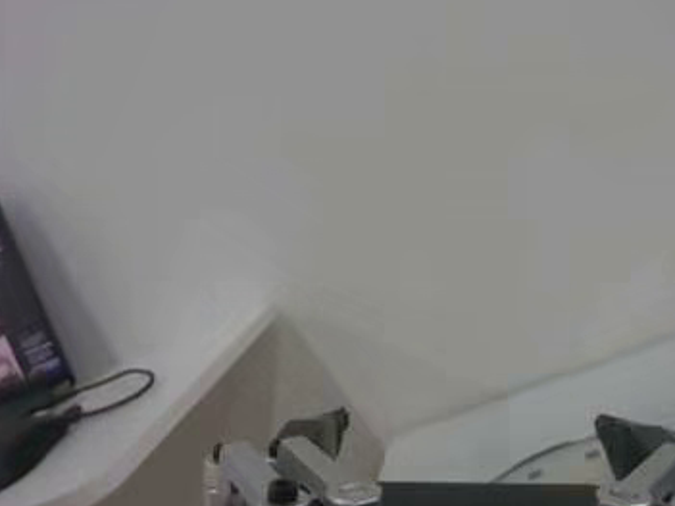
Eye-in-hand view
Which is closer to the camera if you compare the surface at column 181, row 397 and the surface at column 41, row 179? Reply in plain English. Should be the surface at column 181, row 397.
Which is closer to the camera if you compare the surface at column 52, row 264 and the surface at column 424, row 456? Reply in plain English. Should be the surface at column 424, row 456.
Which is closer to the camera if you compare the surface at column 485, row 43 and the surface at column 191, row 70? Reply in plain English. Should be the surface at column 485, row 43.
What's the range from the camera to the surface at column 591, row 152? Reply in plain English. Around 63.9 centimeters.
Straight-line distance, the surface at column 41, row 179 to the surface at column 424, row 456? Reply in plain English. About 56.9 centimeters, straight-line.
